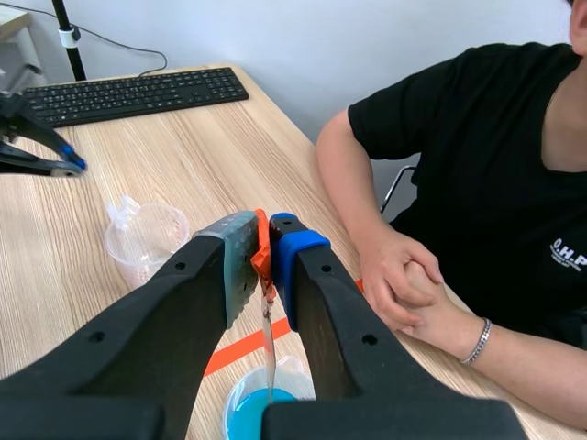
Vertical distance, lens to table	17 inches
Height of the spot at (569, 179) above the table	7 inches
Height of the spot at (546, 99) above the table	10 inches
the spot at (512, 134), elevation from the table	8 inches
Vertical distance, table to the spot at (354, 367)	15 inches
